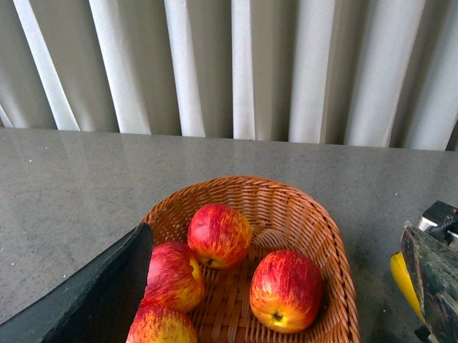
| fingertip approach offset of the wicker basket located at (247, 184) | 11.4 in. |
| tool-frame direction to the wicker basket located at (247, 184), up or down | Down. |
